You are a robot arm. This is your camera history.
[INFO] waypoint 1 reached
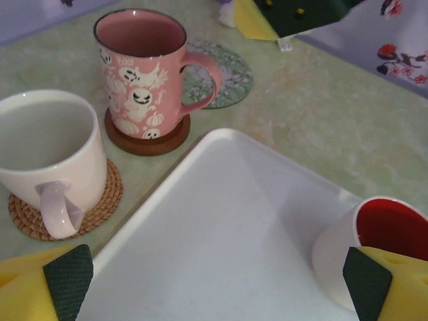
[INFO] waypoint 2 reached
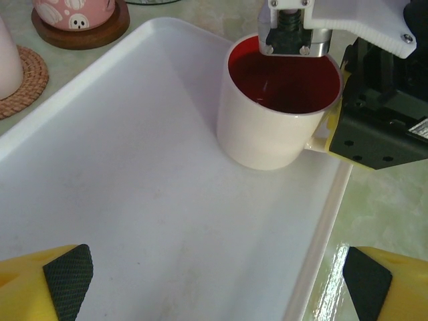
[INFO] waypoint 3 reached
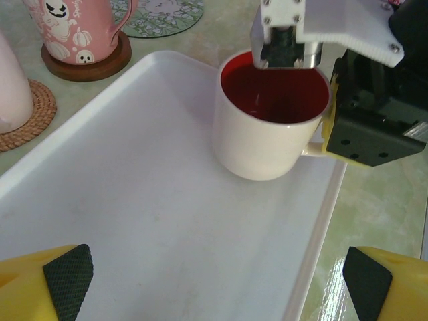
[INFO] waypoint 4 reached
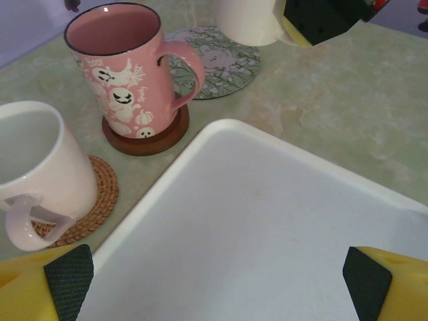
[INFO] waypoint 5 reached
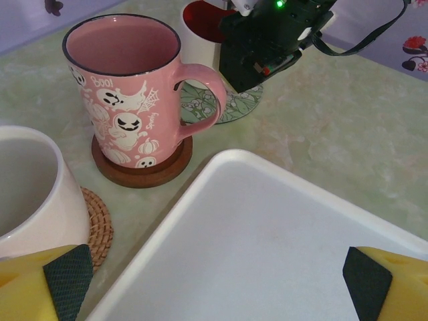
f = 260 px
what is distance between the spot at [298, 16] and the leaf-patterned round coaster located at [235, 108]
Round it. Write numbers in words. fifteen centimetres
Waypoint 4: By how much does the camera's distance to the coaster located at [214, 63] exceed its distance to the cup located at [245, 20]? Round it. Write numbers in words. sixteen centimetres
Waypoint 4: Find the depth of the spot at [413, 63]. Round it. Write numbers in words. forty centimetres
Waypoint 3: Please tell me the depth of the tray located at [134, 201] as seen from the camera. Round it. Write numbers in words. twenty-four centimetres
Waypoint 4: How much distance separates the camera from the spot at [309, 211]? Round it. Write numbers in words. twenty-seven centimetres
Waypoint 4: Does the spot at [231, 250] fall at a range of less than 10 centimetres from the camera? no
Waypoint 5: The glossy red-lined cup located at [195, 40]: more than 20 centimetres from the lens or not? yes
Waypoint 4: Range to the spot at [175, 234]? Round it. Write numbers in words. twenty-six centimetres
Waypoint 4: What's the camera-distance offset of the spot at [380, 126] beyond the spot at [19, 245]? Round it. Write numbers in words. sixteen centimetres
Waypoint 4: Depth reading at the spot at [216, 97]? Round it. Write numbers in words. thirty-six centimetres
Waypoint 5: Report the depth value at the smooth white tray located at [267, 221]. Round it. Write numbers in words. twenty-six centimetres
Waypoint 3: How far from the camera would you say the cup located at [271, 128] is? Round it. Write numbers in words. eighteen centimetres
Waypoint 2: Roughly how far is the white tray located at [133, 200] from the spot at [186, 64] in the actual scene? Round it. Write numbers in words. sixteen centimetres
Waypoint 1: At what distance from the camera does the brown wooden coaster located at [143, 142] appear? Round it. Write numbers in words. thirty-two centimetres
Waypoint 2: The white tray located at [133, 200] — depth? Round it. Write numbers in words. twenty-one centimetres
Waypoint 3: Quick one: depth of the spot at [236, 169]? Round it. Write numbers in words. twenty-three centimetres
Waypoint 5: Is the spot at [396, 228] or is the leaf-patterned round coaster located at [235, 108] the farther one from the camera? the leaf-patterned round coaster located at [235, 108]
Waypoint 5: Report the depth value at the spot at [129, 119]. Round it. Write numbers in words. twenty-one centimetres
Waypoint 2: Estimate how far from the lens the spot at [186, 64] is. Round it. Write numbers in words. twenty-nine centimetres
